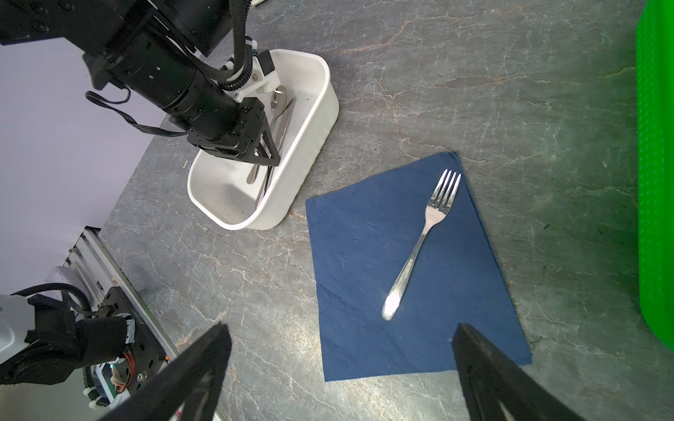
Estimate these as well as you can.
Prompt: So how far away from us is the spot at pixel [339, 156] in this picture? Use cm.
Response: Approx. 34cm.

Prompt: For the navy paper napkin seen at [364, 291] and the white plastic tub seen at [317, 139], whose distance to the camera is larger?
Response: The white plastic tub.

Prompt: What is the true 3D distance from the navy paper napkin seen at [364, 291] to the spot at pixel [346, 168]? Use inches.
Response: Approx. 6in.

